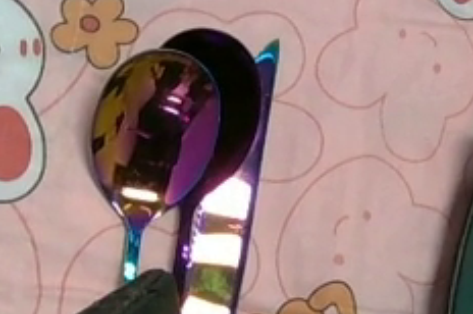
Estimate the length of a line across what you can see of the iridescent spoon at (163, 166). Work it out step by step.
True size ≈ 3.6 cm
Edge pixels: (94, 166), (208, 166)
Apparent size = 208 − 94 = 114 px
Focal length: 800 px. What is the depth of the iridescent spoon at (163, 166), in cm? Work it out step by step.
Distance = focal length × true size / apparent size = 800 × 3.6 / 114 = 25.3 cm
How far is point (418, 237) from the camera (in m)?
0.314
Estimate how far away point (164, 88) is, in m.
0.234
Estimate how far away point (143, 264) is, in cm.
25.9
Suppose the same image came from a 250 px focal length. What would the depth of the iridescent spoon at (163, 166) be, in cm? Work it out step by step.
Distance = focal length × true size / apparent size = 250 × 3.6 / 114 = 7.9 cm
